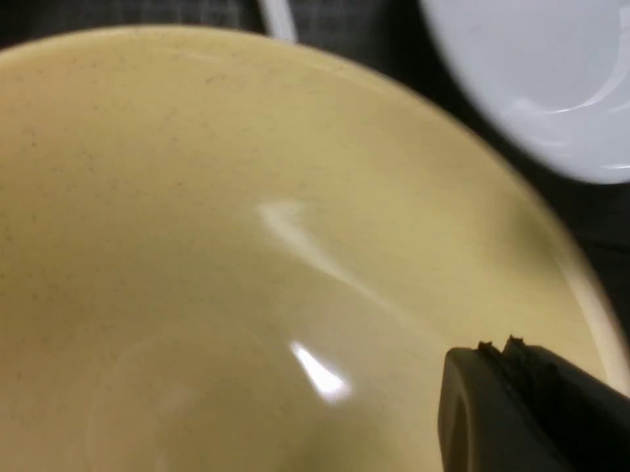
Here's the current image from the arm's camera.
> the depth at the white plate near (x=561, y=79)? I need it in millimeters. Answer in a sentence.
The distance from the camera to the white plate near (x=561, y=79) is 268 mm.
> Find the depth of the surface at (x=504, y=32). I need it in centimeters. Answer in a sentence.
The surface at (x=504, y=32) has a depth from the camera of 26.7 cm.
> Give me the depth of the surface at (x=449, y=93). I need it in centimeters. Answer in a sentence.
The range from the camera to the surface at (x=449, y=93) is 25.8 cm.
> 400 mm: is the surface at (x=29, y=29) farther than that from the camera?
no
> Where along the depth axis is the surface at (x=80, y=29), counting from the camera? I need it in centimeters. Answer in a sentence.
Looking through the camera, the surface at (x=80, y=29) is about 21.9 cm away.
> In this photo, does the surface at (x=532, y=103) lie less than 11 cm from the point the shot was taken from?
no
